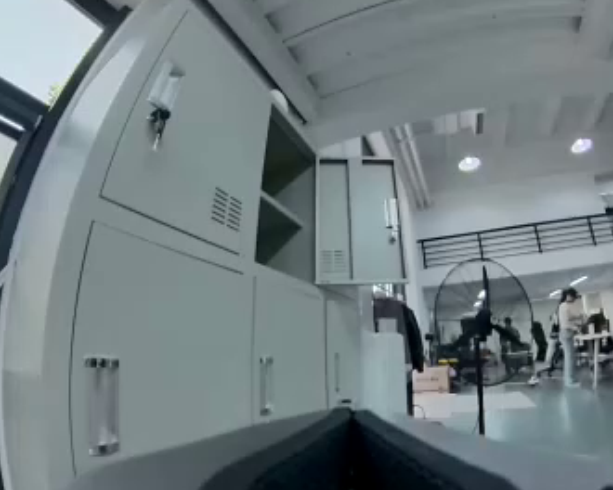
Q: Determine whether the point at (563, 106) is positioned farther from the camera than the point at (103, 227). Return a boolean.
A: true
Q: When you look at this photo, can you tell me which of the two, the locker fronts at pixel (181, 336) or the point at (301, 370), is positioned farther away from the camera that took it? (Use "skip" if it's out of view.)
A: point at (301, 370)
